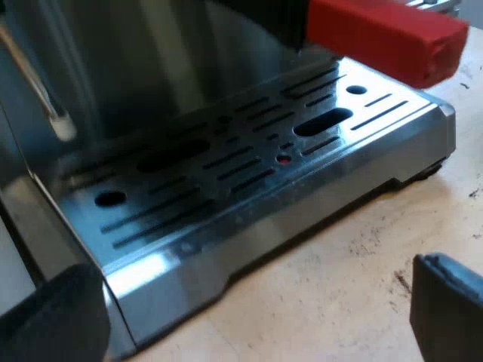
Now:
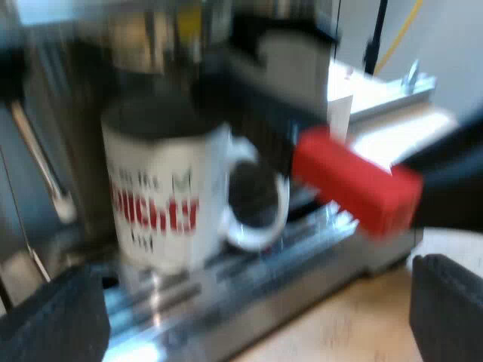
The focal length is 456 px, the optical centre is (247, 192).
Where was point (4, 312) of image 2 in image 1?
[5, 236]
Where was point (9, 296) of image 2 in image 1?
[10, 217]
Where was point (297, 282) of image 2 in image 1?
[318, 190]
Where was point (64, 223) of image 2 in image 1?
[65, 141]
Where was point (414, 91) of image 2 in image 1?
[438, 3]
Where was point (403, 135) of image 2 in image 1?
hidden
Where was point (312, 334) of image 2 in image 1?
[337, 246]
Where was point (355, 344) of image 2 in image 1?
[383, 254]
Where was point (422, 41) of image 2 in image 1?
out of view
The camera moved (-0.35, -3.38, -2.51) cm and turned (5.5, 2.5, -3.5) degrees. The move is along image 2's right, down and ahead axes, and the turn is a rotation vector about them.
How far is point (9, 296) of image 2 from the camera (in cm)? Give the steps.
In image 1: (10, 217)
Lens distortion: small
Corrected for the turn = (10, 217) rotated by (-5.5, -2.5, 3.5) degrees = (-21, 247)
Parallax in y = 247 - 296 = -49 px
Pixels from centre = 247 - 192 = 55 px
Depth = (focal length * move down - pixels from centre * move ahead) / parallax = (456 * (-3.38) - 55 * (-2.51)) / (-49) = (-1541.28 - (-138.05)) / (-49) = -1403.23 / (-49) = 28.6 cm
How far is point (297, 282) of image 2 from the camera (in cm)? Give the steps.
In image 1: (318, 190)
Lens distortion: small
Corrected for the turn = (318, 190) rotated by (-5.5, -2.5, 3.5) degrees = (297, 237)
Parallax in y = 237 - 282 = -45 px
Pixels from centre = 237 - 192 = 45 px
Depth = (focal length * move down - pixels from centre * move ahead) / parallax = (456 * (-3.38) - 45 * (-2.51)) / (-45) = (-1541.28 - (-112.95)) / (-45) = -1428.33 / (-45) = 31.7 cm
